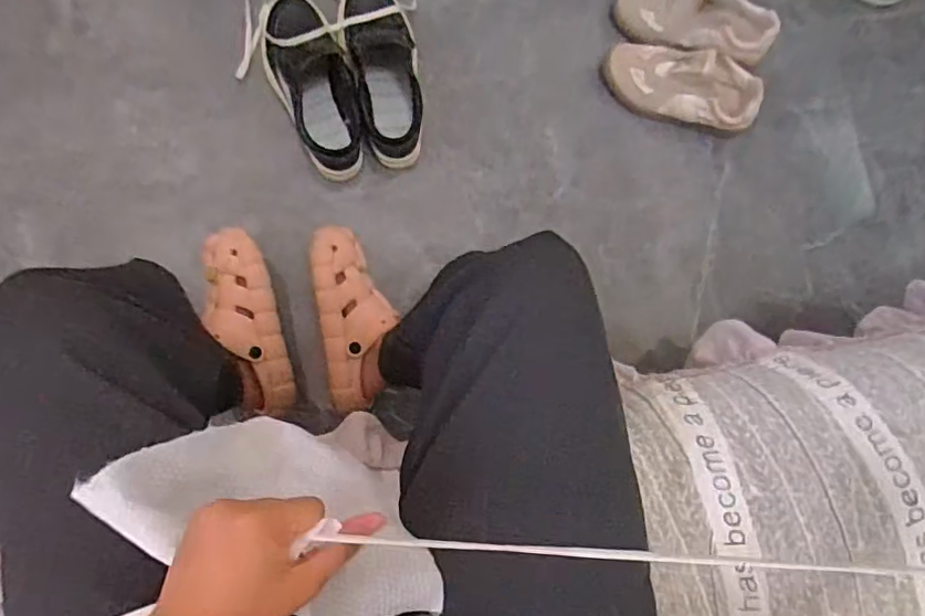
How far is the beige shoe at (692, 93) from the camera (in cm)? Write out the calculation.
Edges: (601, 66), (763, 101)
True size parallel to the image plane ≈ 23.4 cm
Size in the image = √((763 − 601)² + (101 − 66)²) = 166 px
Focal length ≈ 630 px
Depth = focal length × true size ÷ size in the image = 630 × 23.4 ÷ 166 = 88.8 cm
